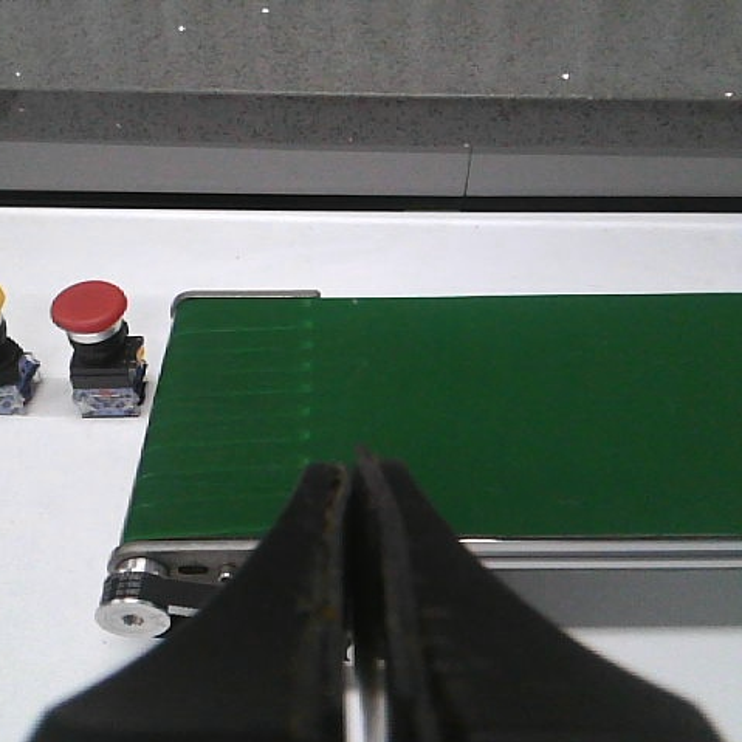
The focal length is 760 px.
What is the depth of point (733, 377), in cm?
36.5
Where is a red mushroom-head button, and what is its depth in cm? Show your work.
Location: (90, 305)
Opposite edges: (51, 306), (126, 306)
Size in pixels = 126 - 51 = 75 px
Physical size ≈ 3.7 cm
Depth = focal length * physical size / size in pixels = 760 * 3.7 / 75 = 37.5 cm
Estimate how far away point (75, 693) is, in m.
0.32
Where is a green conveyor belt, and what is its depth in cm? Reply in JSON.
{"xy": [637, 414], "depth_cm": 34.8}
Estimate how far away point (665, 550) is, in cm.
30.3
